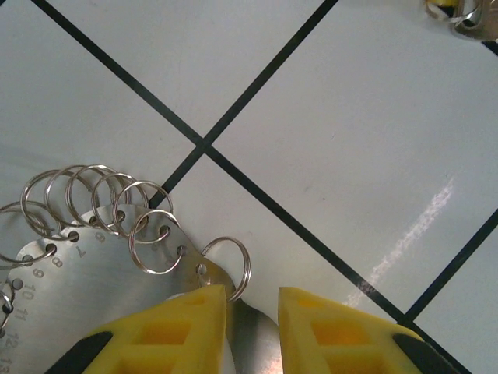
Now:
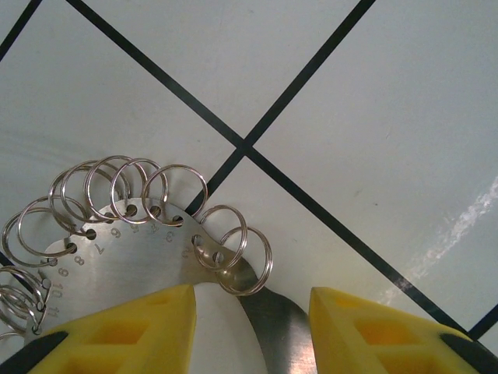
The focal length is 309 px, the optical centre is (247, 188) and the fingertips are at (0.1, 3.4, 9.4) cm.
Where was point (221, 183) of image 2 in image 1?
[180, 180]
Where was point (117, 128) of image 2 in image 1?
[80, 126]
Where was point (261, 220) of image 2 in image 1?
[219, 216]
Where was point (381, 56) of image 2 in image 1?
[327, 67]
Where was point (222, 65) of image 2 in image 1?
[183, 69]
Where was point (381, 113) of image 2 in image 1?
[327, 116]
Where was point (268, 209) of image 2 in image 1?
[226, 206]
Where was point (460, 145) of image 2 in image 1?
[396, 145]
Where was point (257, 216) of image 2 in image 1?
[216, 212]
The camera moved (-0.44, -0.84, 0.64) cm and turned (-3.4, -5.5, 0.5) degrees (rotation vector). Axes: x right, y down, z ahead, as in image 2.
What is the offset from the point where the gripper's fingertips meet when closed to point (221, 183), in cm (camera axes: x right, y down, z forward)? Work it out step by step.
Same point in image 1: (180, 180)
Lens distortion: small
With the camera's turn undone = (180, 180) rotated by (3.4, 5.5, -0.5) degrees = (210, 162)
Parallax in y = 162 - 183 = -21 px
Pixels from centre = 162 - 188 = -26 px
Depth = (focal length × move down - pixels from centre × move ahead) / parallax = (309 × (-0.84) - (-26) × 0.64) / (-21) = (-259.56 - (-16.64)) / (-21) = -242.92 / (-21) = 11.6 cm
Right of the camera = (x - centre x) × depth / focal length = (221 - 247) × 11.6 / 309 = -1.0 cm
Down from the camera = (y - centre y) × depth / focal length = (183 - 188) × 11.6 / 309 = -0.2 cm
From the fingertips = (right, down, depth) - fingertips = (-1.0, -0.2, 11.6) - (0.1, 3.4, 9.4) = (-1.1, -3.6, 2.2) cm
Between the fingers? no
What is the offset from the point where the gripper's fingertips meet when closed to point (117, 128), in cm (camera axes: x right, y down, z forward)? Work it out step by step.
Same point in image 1: (80, 126)
Lens distortion: small
With the camera's turn undone = (80, 126) rotated by (3.4, 5.5, -0.5) degrees = (114, 111)
Parallax in y = 111 - 128 = -17 px
Pixels from centre = 111 - 188 = -77 px
Depth = (focal length × move down - pixels from centre × move ahead) / parallax = (309 × (-0.84) - (-77) × 0.64) / (-17) = (-259.56 - (-49.28)) / (-17) = -210.28 / (-17) = 12.4 cm
Right of the camera = (x - centre x) × depth / focal length = (117 - 247) × 12.4 / 309 = -5.2 cm
Down from the camera = (y - centre y) × depth / focal length = (128 - 188) × 12.4 / 309 = -2.4 cm
From the fingertips = (right, down, depth) - fingertips = (-5.2, -2.4, 12.4) - (0.1, 3.4, 9.4) = (-5.3, -5.8, 3.0) cm
Between the fingers? no
